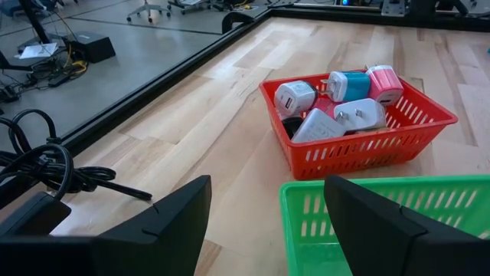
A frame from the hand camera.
Measured along the approach axis, the fingertips are short of the red bin at pixel (360, 122) by 5.1 inches.
Seen from the wrist camera, the red bin at pixel (360, 122) is offset from the fingertips by 3.8 inches to the right.
